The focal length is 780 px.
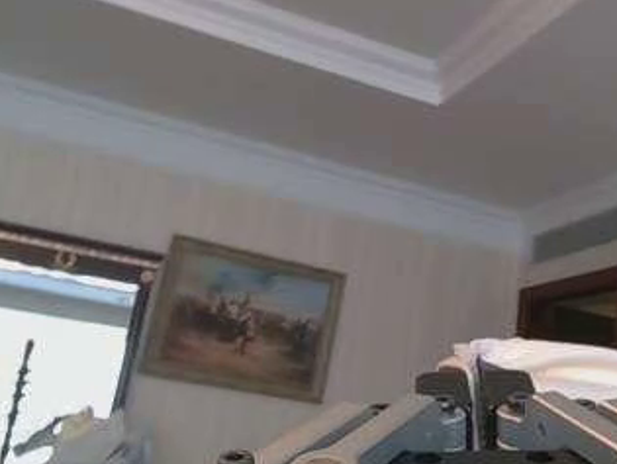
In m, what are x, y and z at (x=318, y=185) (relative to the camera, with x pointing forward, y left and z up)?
(3.736, -0.054, 0.227)

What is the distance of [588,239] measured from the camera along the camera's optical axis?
3423mm

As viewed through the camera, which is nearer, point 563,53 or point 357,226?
point 563,53

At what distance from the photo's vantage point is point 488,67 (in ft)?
8.326

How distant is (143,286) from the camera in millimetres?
3383

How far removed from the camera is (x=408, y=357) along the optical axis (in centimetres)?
369.8

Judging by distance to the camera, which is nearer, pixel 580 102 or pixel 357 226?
pixel 580 102

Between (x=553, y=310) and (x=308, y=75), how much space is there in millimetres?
1796

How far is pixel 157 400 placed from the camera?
3341 millimetres

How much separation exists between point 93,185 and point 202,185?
45.6 centimetres

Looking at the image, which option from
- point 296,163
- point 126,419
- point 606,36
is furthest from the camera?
point 296,163

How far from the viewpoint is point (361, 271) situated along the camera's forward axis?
12.196 feet

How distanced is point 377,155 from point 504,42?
1185 mm

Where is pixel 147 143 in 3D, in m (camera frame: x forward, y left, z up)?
(3.535, 0.694, 0.391)

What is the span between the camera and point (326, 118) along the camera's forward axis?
3211 mm

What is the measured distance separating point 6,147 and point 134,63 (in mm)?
719

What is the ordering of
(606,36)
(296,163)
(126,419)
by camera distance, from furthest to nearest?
(296,163) > (126,419) > (606,36)

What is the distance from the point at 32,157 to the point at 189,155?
0.633 metres

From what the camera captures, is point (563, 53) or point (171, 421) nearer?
point (563, 53)

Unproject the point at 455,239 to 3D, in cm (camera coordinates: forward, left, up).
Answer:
(389.7, -75.2, -4.0)

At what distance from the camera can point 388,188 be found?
3.836 metres

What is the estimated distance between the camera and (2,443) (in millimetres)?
3118

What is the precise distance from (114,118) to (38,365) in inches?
42.43
